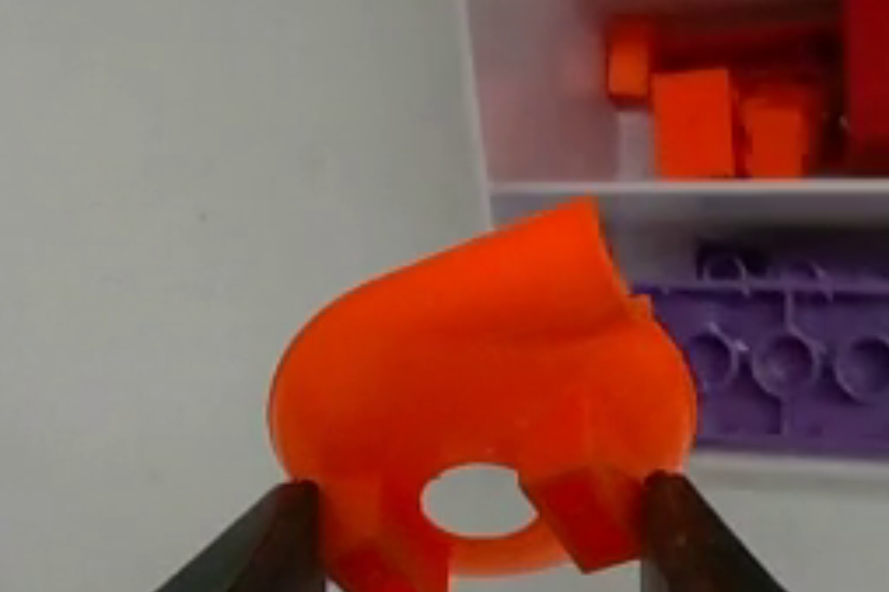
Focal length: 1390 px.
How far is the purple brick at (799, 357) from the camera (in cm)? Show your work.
Physical size: about 3.4 cm
Opposite edges: (799, 281), (799, 453)
Size in pixels = 453 - 281 = 172 px
Depth = focal length * physical size / size in pixels = 1390 * 3.4 / 172 = 27.5 cm
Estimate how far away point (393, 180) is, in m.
0.34
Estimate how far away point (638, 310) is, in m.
0.15
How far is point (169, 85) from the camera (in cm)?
35.9
